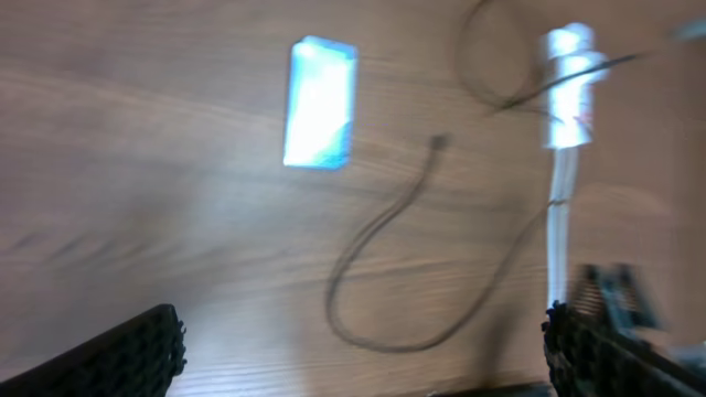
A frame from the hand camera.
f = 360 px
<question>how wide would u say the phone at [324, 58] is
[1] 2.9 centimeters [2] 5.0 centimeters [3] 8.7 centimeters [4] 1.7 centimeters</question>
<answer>3</answer>
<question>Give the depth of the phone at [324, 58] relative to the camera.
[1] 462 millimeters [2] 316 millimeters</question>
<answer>1</answer>
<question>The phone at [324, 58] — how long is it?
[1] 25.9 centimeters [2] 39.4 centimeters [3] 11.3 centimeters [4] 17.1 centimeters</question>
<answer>4</answer>
